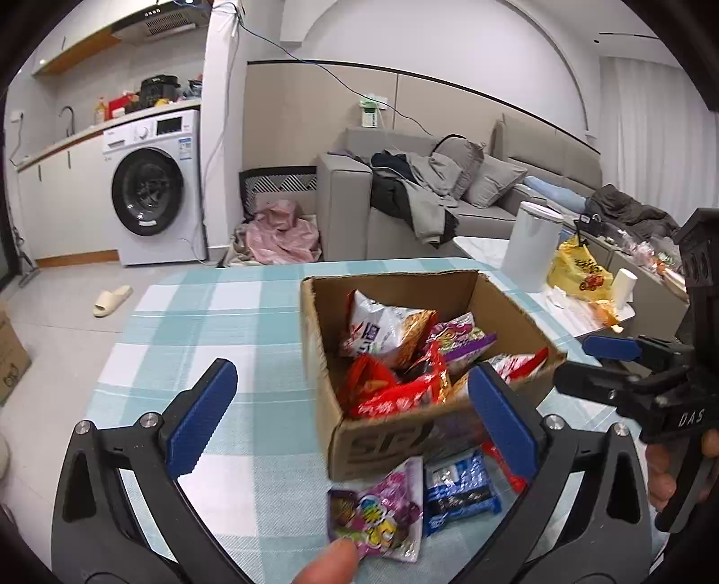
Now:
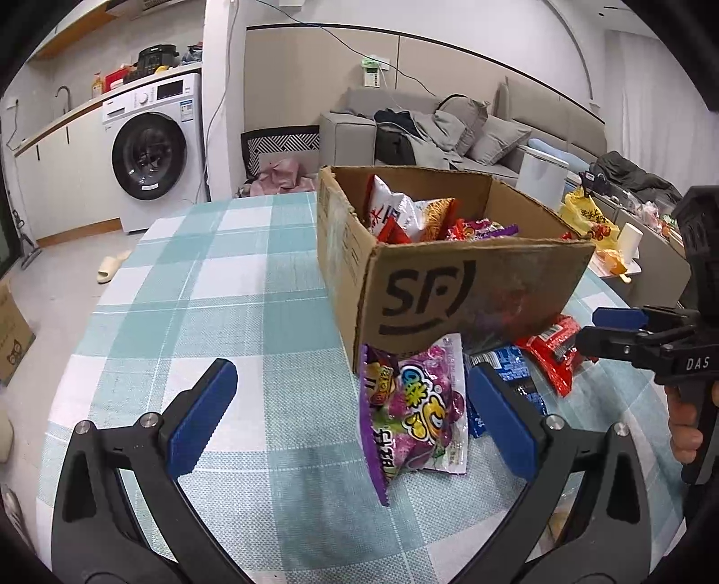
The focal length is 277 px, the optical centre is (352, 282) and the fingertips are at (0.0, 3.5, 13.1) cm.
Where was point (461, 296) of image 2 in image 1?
[422, 437]
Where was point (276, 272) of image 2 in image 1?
[264, 367]
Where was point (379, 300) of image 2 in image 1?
[345, 450]
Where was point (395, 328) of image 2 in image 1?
[362, 460]
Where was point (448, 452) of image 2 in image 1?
[404, 545]
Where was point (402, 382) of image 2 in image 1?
[361, 509]
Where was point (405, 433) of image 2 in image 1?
[362, 541]
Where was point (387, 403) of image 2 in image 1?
[349, 522]
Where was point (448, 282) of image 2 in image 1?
[407, 435]
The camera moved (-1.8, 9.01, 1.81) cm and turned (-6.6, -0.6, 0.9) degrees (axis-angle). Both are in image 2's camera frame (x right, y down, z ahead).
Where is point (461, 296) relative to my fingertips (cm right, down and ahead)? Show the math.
Match in image 1: (422, 437)
Lens distortion: too large to triangulate
Depth by eye ≈ 18.4 cm
Right of the camera ≈ 7.7 cm
Down from the camera ≈ 1.0 cm
From the fingertips = (right, down, depth) − fingertips = (7.7, 1.0, 18.4) − (0.0, 3.5, 13.1) = (7.7, -2.5, 5.3) cm
Is that point where the fingertips would close? no
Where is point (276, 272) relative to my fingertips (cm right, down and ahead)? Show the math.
Match in image 1: (264, 367)
Lens distortion: too large to triangulate
Depth by eye ≈ 34.3 cm
Right of the camera ≈ -9.7 cm
Down from the camera ≈ -1.3 cm
From the fingertips = (right, down, depth) − fingertips = (-9.7, -1.3, 34.3) − (0.0, 3.5, 13.1) = (-9.7, -4.8, 21.2) cm
Is that point where the fingertips would close? no
